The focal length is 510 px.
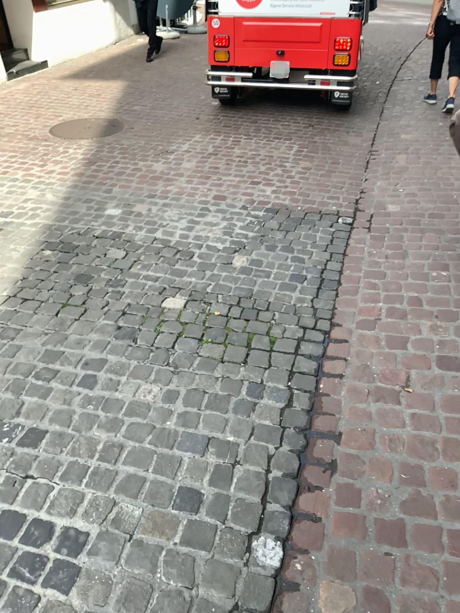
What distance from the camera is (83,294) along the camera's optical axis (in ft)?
8.69

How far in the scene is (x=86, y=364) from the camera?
219 centimetres

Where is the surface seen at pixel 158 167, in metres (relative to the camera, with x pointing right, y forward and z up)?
(-0.59, 4.28, 1.10)

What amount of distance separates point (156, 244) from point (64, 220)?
0.73 meters

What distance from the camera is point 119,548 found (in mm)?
1508

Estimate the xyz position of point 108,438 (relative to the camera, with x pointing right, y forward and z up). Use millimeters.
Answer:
(-439, 1857, -501)

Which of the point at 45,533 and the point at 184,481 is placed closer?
the point at 45,533

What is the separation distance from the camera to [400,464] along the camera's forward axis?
175 cm

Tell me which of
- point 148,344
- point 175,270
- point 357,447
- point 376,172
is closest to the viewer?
point 357,447

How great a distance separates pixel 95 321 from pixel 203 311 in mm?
522

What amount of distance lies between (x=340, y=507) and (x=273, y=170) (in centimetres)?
312

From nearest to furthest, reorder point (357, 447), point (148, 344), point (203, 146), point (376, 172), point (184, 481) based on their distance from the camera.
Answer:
point (184, 481) → point (357, 447) → point (148, 344) → point (376, 172) → point (203, 146)

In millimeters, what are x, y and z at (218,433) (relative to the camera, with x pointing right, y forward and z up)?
(-40, 1894, -494)

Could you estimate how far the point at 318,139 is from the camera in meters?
4.93

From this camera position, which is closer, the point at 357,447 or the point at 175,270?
the point at 357,447

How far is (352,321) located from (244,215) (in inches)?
52.7

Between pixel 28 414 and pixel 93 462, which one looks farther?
pixel 28 414

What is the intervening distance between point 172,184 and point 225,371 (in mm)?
2188

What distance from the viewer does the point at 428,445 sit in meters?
1.80

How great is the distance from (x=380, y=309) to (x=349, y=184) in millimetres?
1763

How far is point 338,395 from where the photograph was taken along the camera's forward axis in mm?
2059

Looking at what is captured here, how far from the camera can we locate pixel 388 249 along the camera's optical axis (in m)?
3.07

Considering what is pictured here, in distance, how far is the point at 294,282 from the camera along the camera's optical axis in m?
2.79
